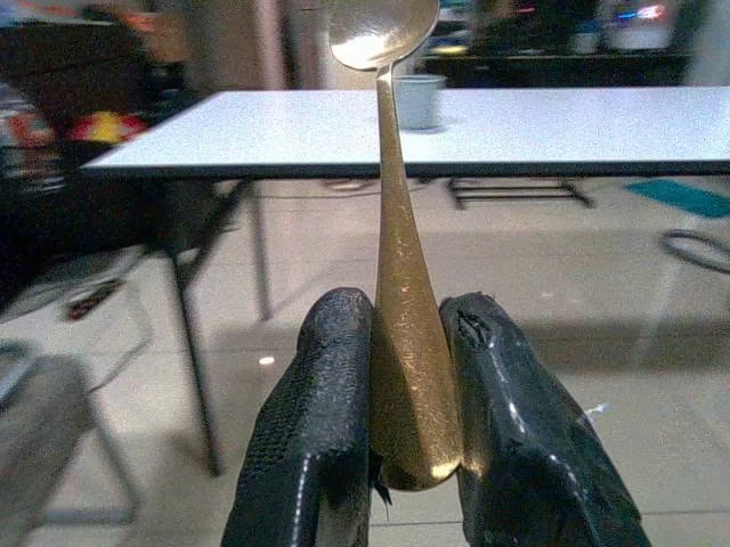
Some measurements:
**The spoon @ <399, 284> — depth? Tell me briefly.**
Close to 95 millimetres.

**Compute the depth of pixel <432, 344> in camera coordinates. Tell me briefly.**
I'd say 87 millimetres.

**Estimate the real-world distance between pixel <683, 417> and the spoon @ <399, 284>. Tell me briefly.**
My estimate is 1198 millimetres.

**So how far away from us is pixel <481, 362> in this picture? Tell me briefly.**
71 millimetres.

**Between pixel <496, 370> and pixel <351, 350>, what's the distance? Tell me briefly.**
I'd say 22 millimetres.

